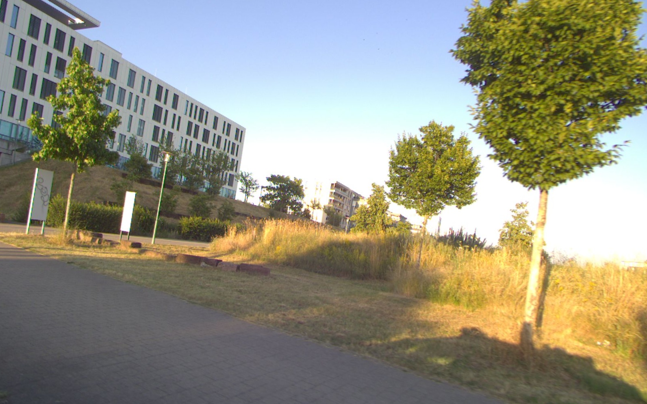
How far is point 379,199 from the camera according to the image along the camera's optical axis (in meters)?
34.0

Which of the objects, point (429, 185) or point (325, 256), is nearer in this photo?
point (429, 185)

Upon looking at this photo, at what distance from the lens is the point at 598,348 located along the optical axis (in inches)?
279

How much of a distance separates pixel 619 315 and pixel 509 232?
27139 millimetres

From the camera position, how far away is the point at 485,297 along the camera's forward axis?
27.6 feet

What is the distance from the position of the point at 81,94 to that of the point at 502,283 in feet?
42.4

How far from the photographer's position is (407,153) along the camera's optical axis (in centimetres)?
1490

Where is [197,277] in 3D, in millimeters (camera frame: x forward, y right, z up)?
(9385, -3024, -1752)

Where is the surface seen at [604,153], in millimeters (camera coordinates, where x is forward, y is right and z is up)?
(5094, 3406, 561)

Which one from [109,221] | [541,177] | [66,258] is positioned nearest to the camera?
[541,177]

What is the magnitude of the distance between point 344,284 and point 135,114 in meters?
64.3

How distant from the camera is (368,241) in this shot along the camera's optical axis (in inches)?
797

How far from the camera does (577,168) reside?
519 centimetres

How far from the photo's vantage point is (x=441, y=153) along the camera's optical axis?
1482 cm

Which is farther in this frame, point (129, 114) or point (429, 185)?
point (129, 114)

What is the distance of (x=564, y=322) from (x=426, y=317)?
102 inches

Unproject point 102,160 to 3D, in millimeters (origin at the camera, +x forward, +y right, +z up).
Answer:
(12383, -6967, 1235)

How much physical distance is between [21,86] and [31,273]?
57052mm

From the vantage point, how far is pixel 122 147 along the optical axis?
65.6m

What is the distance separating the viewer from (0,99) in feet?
159

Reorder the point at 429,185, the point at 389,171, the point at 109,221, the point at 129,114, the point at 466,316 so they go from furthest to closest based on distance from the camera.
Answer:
the point at 129,114 → the point at 109,221 → the point at 389,171 → the point at 429,185 → the point at 466,316

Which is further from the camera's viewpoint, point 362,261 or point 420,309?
point 362,261

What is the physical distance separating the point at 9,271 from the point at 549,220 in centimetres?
869
